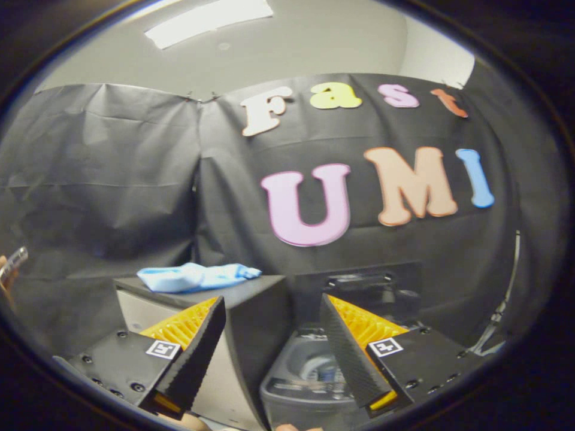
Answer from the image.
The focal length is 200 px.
Query: The surface at x=188, y=176 from the dark box-like stand at x=248, y=311, distance?
Result: 0.687 m
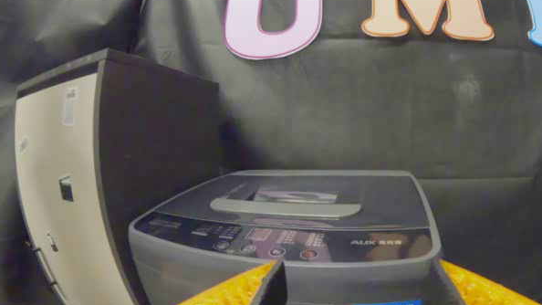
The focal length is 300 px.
Query: The surface at x=463, y=232 from the grey plastic top-loading washing machine at x=295, y=265, distance?
Result: 0.593 m
